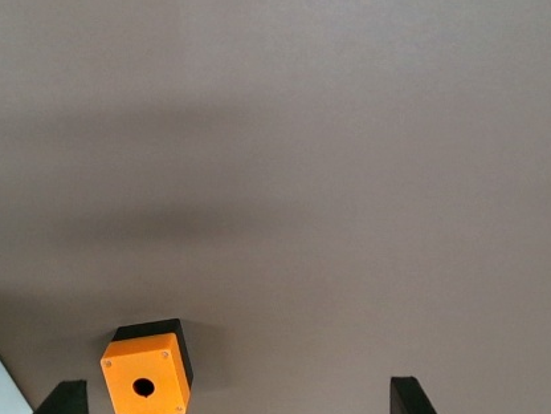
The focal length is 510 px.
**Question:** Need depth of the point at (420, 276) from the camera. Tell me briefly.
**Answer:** Maybe 21.8 inches.

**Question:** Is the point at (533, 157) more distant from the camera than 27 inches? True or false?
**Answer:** false

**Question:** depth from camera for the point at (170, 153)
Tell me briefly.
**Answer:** Depth: 20.2 inches.

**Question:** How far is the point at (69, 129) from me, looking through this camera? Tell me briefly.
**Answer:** 19.9 inches from the camera.

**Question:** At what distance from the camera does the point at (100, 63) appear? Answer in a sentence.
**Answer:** Its depth is about 19.1 inches.

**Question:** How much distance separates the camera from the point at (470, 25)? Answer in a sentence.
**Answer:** It's 18.9 inches away.

